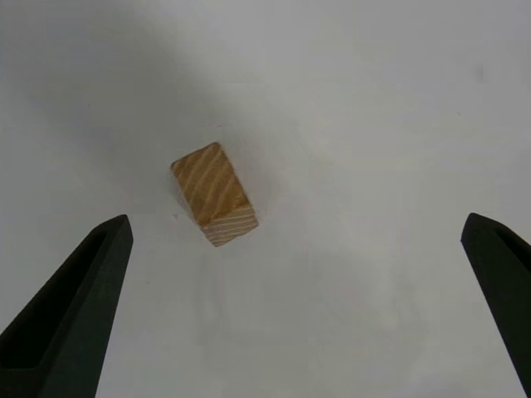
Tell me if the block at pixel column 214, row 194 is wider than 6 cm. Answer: Nope.
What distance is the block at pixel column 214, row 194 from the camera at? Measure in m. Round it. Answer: 0.20 m.
